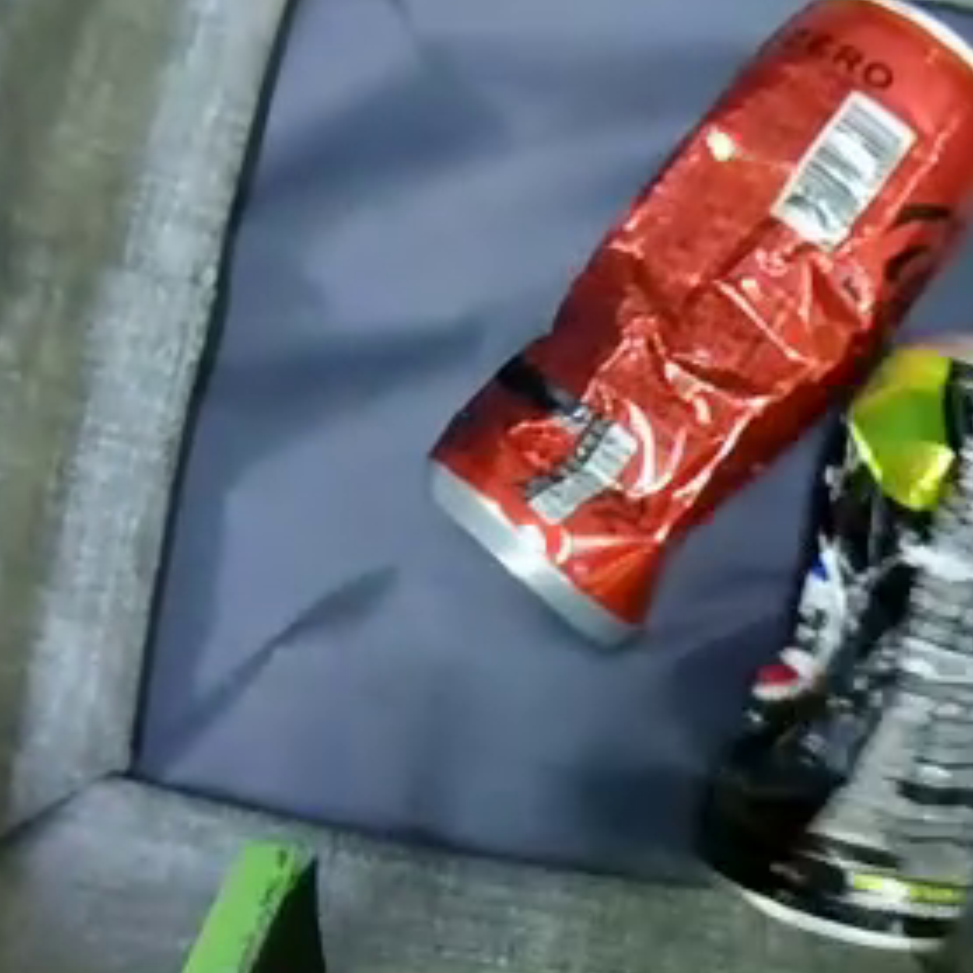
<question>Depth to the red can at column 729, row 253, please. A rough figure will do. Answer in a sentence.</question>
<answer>The range from the camera to the red can at column 729, row 253 is 22 centimetres.</answer>
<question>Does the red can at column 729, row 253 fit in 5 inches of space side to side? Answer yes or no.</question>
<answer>yes</answer>
